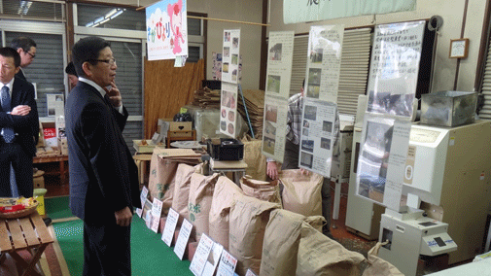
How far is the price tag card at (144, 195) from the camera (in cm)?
470.3
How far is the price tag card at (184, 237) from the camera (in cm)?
361.3
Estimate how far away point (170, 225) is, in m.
3.89
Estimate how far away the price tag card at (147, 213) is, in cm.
454.3
